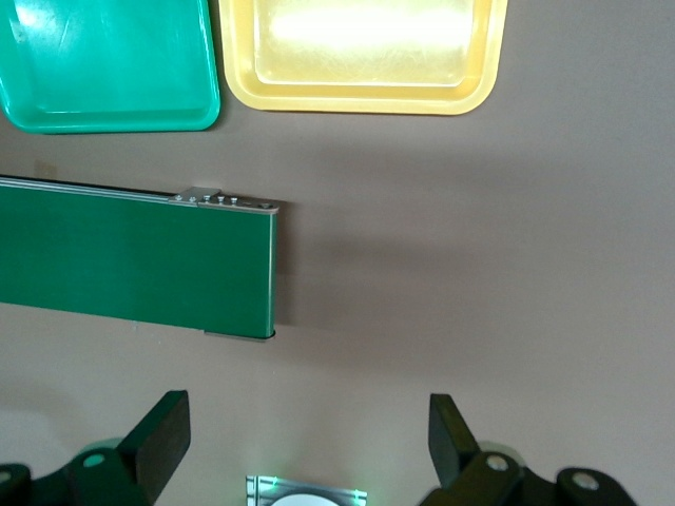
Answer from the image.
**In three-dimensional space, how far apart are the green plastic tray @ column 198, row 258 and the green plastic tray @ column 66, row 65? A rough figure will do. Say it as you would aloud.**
Two hundred sixty-one millimetres

